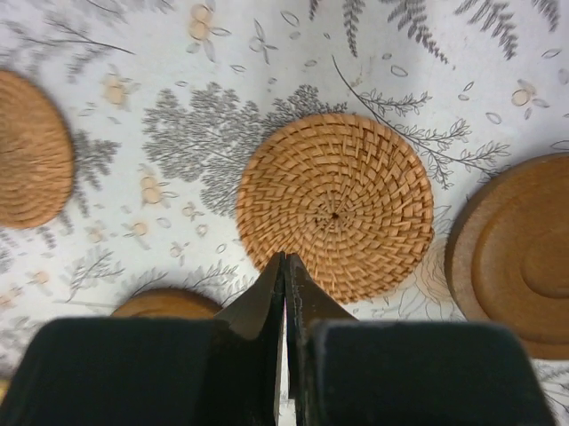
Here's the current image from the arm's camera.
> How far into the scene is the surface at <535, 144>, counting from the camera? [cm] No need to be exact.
The depth is 17 centimeters.
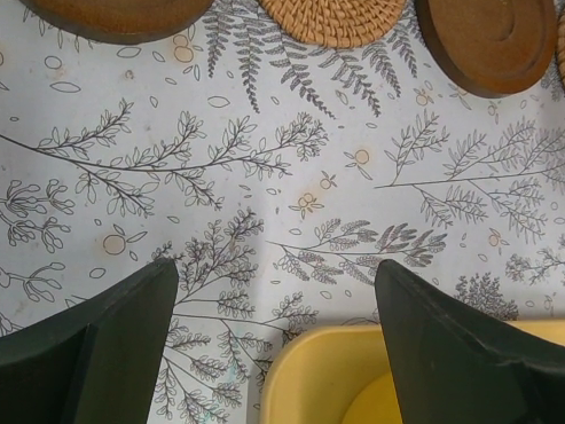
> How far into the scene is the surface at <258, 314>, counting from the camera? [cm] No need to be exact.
The depth is 22 centimeters.
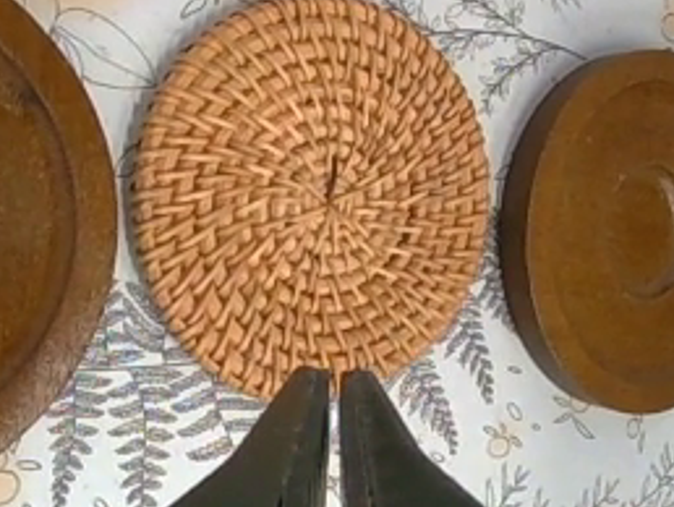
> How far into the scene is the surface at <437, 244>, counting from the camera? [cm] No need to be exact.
The depth is 26 centimeters.
